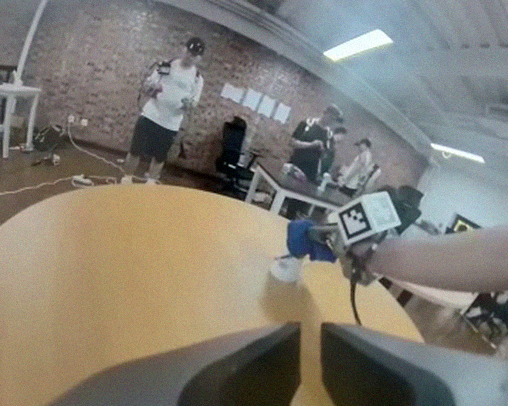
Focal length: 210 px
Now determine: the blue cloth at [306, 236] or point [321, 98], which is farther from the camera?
My answer is point [321, 98].
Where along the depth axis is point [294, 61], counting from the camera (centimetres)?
Roughly 309 centimeters.
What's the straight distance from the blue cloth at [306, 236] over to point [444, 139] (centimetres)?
Around 537 centimeters, point to point.
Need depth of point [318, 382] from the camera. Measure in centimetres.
About 25 centimeters from the camera.
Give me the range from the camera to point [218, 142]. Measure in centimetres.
About 338 centimeters.
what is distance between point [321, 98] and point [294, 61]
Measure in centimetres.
Around 77 centimeters, point to point.
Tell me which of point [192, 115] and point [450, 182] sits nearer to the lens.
Closer: point [192, 115]
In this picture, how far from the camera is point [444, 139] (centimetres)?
That's 355 centimeters.
